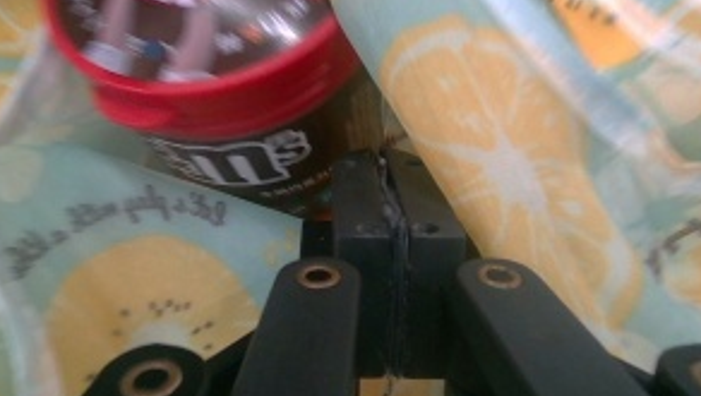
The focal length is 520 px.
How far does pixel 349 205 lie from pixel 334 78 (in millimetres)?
24

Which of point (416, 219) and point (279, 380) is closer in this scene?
point (279, 380)

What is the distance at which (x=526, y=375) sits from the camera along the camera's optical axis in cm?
5.5

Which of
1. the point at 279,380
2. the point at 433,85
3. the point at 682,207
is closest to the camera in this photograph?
the point at 279,380

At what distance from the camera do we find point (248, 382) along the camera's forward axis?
5.4 cm

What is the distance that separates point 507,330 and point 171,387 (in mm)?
38

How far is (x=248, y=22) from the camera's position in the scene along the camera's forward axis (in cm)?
8.4

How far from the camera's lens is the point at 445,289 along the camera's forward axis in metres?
0.08

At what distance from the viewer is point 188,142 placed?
0.10 meters

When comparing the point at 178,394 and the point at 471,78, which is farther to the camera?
the point at 471,78

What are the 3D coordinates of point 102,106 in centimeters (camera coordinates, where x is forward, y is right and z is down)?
(9.1, -4.5, -1.6)

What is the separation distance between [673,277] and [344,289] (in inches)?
2.99

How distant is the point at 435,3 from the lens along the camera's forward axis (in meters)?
0.07

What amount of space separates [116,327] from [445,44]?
7.7 centimetres

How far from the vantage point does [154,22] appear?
0.09m

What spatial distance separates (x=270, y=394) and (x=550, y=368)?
0.03 meters

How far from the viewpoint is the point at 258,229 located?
0.10 meters

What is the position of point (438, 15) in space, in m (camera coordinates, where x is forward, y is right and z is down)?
(0.076, 0.013, -0.027)

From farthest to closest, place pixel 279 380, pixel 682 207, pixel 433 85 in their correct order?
1. pixel 682 207
2. pixel 433 85
3. pixel 279 380

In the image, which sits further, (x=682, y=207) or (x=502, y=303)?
(x=682, y=207)

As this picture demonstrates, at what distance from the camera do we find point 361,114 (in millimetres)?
93

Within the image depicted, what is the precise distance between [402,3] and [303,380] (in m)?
0.05

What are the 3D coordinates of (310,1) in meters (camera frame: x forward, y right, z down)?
(0.085, -0.007, -0.033)
